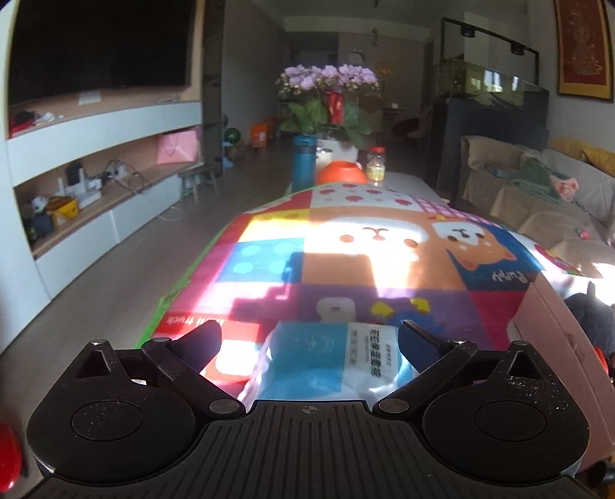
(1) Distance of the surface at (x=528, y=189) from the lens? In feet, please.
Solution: 3.8
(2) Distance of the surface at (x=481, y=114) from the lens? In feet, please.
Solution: 5.6
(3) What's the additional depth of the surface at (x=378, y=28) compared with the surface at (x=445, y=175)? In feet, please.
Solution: 6.7
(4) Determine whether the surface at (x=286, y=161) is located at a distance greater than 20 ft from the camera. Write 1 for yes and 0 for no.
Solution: 0
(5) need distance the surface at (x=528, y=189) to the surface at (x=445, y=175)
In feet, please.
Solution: 2.9
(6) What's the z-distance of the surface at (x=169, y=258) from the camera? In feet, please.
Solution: 4.3
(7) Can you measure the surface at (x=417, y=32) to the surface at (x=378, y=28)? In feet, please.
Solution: 2.4
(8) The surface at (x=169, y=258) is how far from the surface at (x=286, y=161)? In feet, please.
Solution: 7.0
